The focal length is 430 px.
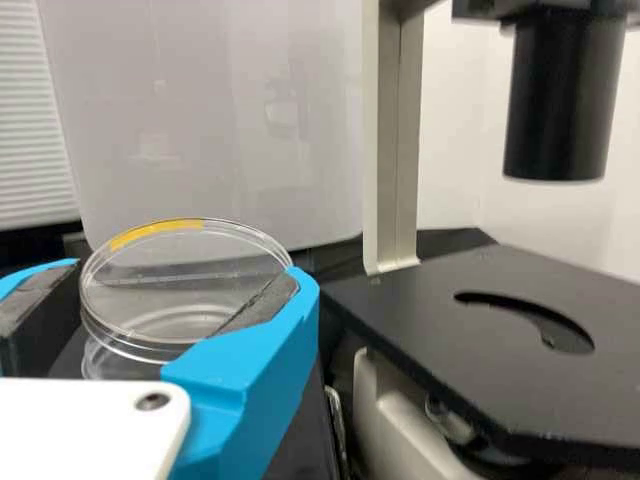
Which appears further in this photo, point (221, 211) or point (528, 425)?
point (221, 211)

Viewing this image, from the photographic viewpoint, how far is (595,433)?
0.157 m

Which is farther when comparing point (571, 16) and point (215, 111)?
point (215, 111)

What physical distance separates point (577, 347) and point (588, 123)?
0.108 m

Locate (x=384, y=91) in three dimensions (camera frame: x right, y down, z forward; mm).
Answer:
(46, -107, 317)

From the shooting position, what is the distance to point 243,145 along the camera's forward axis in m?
0.394

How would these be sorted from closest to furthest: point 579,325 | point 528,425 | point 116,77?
1. point 528,425
2. point 579,325
3. point 116,77

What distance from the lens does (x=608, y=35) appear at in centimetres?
19.3

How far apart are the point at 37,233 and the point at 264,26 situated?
0.353 metres

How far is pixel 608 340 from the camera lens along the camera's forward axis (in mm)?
217

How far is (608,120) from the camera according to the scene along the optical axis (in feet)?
0.684

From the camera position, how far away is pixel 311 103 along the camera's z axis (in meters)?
0.398

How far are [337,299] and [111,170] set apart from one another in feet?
0.757

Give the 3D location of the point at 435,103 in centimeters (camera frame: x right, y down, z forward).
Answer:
(26.3, -31.1, 100.3)

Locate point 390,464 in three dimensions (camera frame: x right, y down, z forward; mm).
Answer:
(48, 156, 305)

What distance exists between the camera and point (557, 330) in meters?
0.236

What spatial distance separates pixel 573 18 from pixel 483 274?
166 millimetres

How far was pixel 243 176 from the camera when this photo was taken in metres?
0.403

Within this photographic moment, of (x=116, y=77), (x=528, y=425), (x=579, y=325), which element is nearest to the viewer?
(x=528, y=425)

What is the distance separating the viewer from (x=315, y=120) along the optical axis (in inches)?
15.91

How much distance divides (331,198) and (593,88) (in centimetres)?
26.0

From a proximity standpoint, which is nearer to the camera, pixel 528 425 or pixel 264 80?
pixel 528 425

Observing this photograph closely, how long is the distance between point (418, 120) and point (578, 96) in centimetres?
14.3
